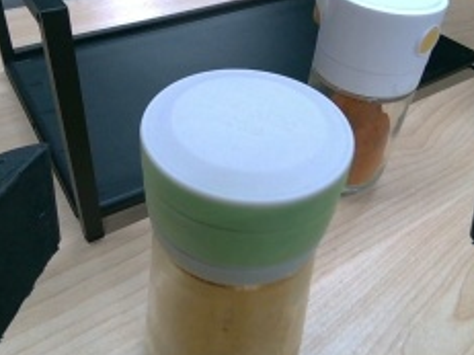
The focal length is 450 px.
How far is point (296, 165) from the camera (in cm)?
11.3
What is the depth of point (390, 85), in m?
0.236
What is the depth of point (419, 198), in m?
0.303
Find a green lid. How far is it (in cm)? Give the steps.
Position in the image: (249, 136)
Edges: (144, 170), (345, 170)
Apparent span = 345 - 144 = 201 px
Physical span ~ 5.2 cm
Distance = focal length * physical span / apparent span = 450 * 5.2 / 201 = 11.6 cm
